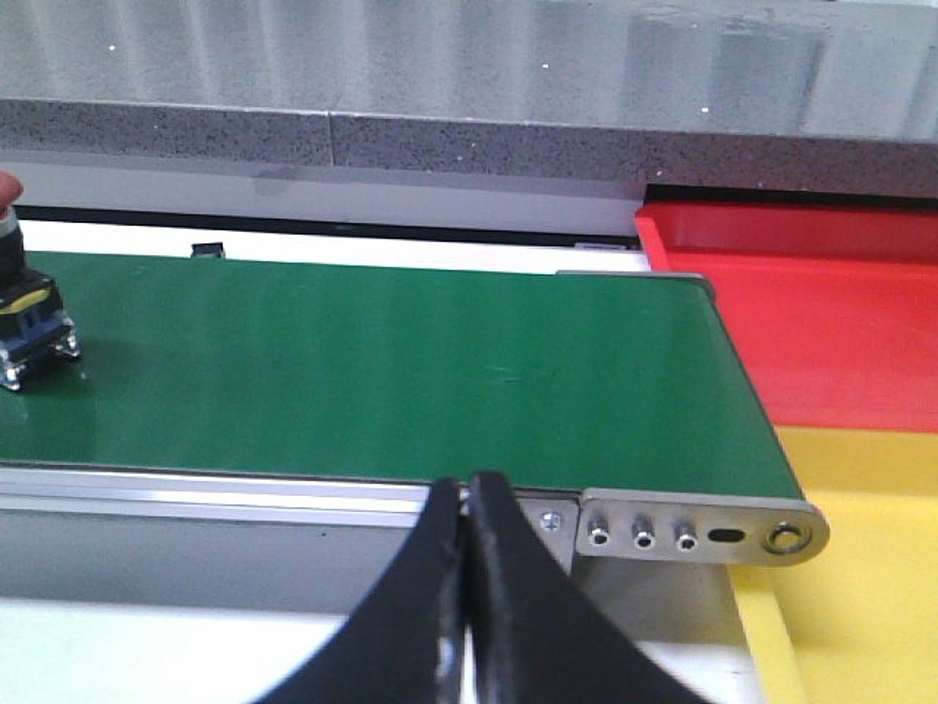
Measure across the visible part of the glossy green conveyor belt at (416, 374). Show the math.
True size: about 26.9 cm
Edge pixels: (82, 361), (750, 388)
Size in the image = sqrt((750 - 82)^2 + (388 - 361)^2) = 669 px
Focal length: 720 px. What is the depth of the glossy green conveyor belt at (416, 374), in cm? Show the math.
Distance from the camera = focal length * true size / size in the image = 720 * 26.9 / 669 = 29.0 cm
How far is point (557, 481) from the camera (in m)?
0.243
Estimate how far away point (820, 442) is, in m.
0.329
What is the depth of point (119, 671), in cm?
25.8
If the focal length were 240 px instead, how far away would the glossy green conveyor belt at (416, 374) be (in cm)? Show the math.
Distance from the camera = focal length * true size / size in the image = 240 * 26.9 / 669 = 9.7 cm
